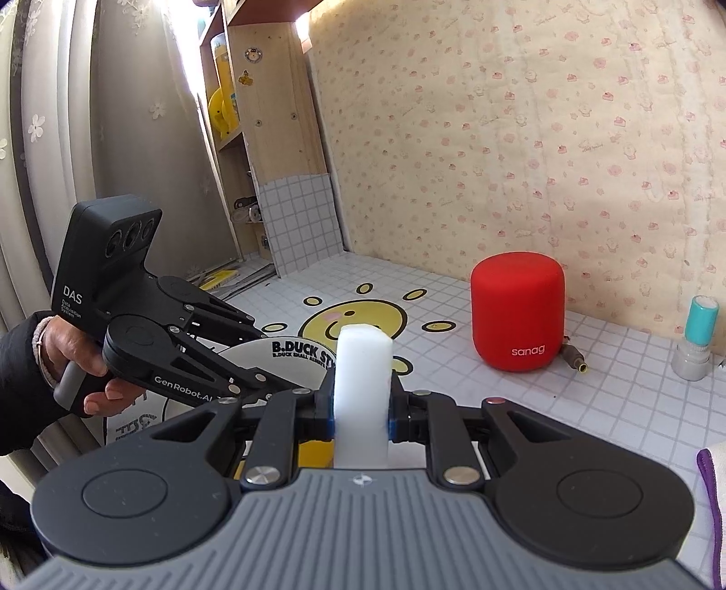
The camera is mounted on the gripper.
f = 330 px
Camera distance of point 456,152? 34.8 centimetres
which one is more distant point 577,237 or point 614,365 point 577,237
How far does point 547,324 lie from the point of view of this shot? 22.2 centimetres
Determine whether point 504,59 is located at a distance greater than 58 centimetres from the camera. Write 1 for yes and 0 for no. 0
distance from camera to point 544,61? 21.5 centimetres
